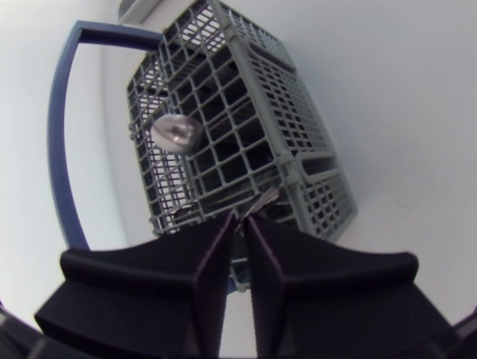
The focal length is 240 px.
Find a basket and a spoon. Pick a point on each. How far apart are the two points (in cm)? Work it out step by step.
Basket: at (218, 76), depth: about 15.2 cm
Spoon: at (175, 128), depth: about 15.0 cm
Gap in the image plane: about 4.4 cm
Depth gap = 15.2 - 15.0 = 0.2 cm
Total distance = sqrt(gap in the image plane^2 + depth gap^2) = sqrt(4.4^2 + 0.2^2) = 4.4 cm
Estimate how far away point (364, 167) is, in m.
0.202
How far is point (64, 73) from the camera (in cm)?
11.4
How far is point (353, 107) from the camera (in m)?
0.206
